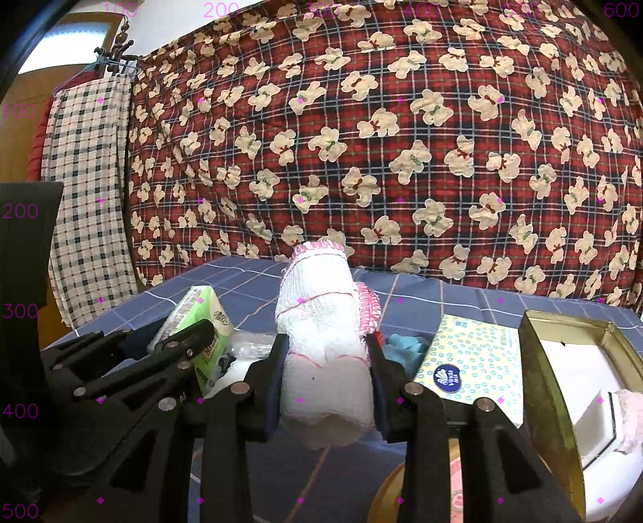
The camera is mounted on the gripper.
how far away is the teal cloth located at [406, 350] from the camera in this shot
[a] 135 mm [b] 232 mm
b
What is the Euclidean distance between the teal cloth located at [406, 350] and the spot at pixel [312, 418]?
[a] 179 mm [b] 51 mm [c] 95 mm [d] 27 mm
a
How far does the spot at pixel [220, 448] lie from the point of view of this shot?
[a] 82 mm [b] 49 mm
b
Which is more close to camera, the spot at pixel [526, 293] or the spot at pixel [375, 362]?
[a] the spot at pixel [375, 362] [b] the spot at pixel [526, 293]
a
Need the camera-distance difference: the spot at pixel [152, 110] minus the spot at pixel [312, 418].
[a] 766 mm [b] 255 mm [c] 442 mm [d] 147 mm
c
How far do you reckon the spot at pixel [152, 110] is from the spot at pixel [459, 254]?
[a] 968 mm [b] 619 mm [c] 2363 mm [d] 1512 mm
a
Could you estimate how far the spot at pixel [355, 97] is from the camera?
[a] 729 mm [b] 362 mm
b
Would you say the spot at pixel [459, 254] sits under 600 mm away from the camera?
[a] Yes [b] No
a
